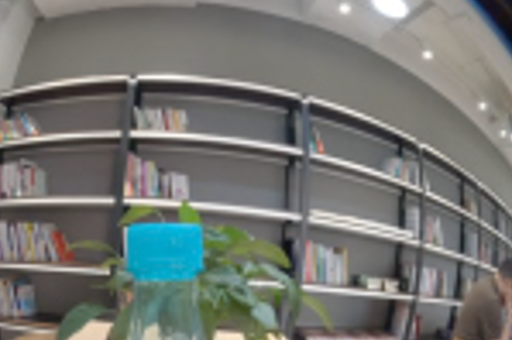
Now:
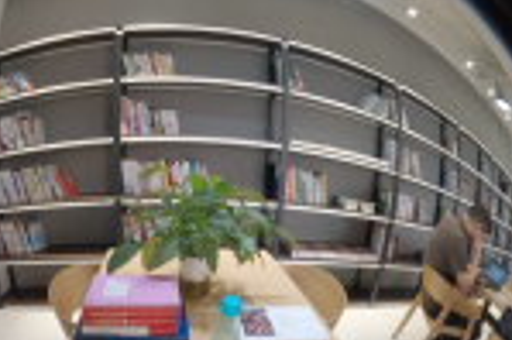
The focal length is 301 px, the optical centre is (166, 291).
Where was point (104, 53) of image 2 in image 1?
[116, 106]
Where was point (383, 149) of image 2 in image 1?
[405, 218]
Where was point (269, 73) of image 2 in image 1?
[288, 136]
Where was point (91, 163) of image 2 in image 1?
[90, 226]
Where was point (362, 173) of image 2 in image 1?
[384, 246]
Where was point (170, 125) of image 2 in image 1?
[179, 190]
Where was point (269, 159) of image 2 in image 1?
[287, 234]
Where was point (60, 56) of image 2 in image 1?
[72, 105]
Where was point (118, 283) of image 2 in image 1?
out of view
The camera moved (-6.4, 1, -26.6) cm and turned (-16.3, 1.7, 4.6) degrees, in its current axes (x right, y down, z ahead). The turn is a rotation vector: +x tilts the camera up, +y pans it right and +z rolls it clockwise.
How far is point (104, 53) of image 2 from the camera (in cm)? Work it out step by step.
Match in image 1: (116, 106)
Lens distortion: too large to triangulate
Depth by eye ≈ 163.5 cm
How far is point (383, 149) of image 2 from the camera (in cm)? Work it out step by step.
Match in image 1: (405, 218)
Lens distortion: too large to triangulate
Depth by eye ≈ 183.4 cm
